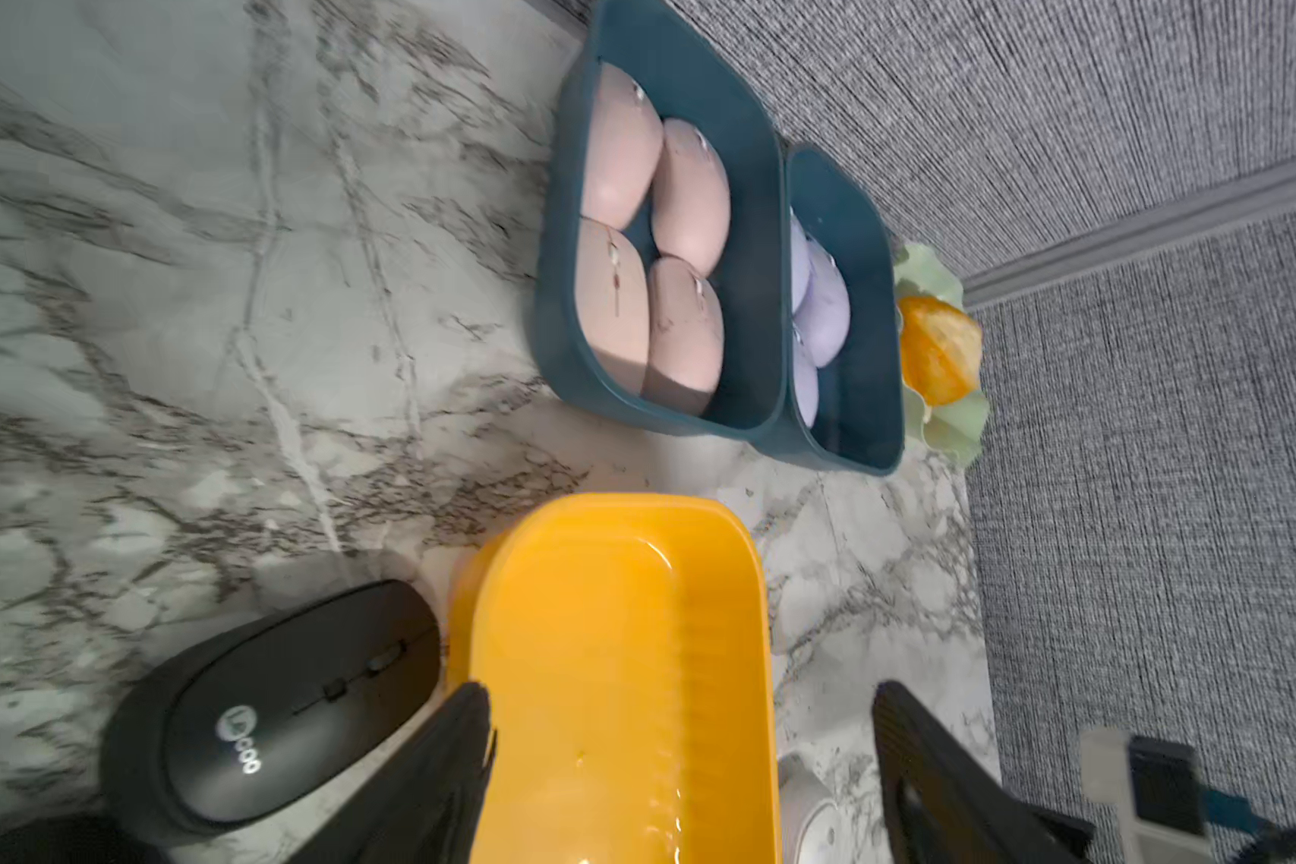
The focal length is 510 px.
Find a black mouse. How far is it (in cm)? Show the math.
Position in the image: (269, 707)
Edge pixels: (234, 630), (308, 792)
Span in pixels = sqrt((308 - 234)^2 + (792 - 630)^2) = 178 px
Actual span ≈ 5.8 cm
Distance = focal length * actual span / span in pixels = 510 * 5.8 / 178 = 16.6 cm
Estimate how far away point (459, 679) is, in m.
0.188
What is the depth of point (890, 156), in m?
0.515
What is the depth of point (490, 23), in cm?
29.4
